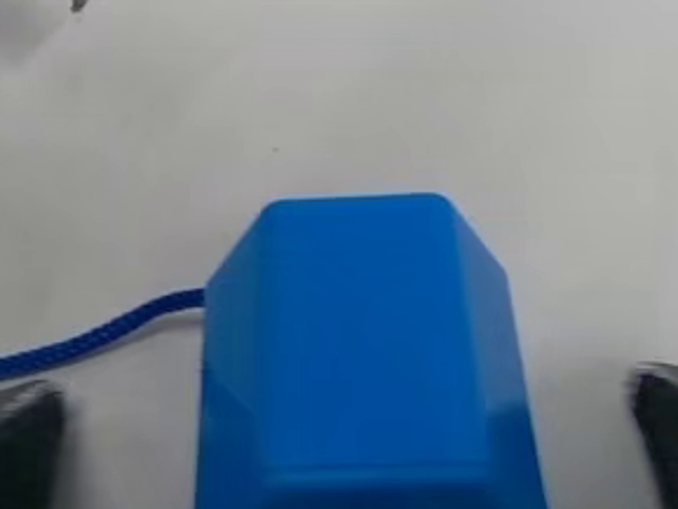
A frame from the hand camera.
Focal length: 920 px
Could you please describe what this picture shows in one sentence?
A smooth blue object with sloped sides sits on a pale surface with a blue cord running off to the left, and dark, blurry gripper tips are visible at the lower edges.
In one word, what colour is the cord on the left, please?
Blue
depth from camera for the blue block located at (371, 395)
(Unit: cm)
Roughly 8.2 cm
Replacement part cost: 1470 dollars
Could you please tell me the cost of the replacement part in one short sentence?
The replacement part costs 1470 dollars.
